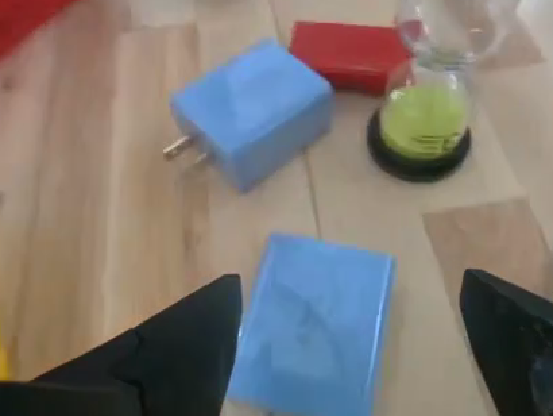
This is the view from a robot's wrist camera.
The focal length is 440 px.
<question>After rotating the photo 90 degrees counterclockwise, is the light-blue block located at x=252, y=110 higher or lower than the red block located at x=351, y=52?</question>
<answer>lower</answer>
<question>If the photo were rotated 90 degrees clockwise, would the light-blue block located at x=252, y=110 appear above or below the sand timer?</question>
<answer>above</answer>
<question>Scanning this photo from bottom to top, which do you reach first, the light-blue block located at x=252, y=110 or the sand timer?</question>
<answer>the light-blue block</answer>
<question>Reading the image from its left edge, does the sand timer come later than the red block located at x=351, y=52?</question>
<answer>yes</answer>
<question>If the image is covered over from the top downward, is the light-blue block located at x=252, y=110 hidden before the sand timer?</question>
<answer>no</answer>
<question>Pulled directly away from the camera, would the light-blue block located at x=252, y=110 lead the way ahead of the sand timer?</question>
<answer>yes</answer>
